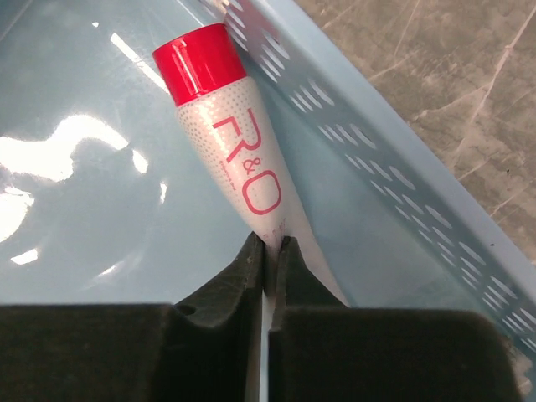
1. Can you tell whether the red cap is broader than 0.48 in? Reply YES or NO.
YES
